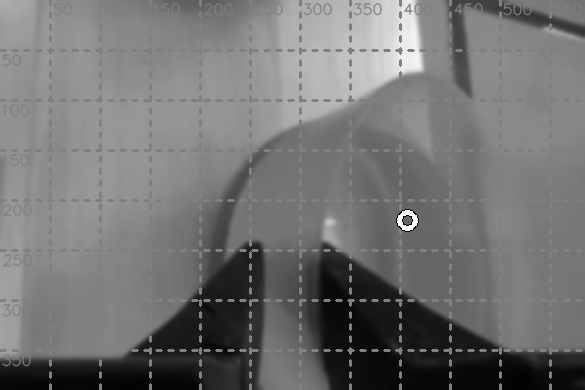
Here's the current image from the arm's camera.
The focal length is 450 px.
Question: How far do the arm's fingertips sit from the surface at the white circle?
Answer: About 72 mm

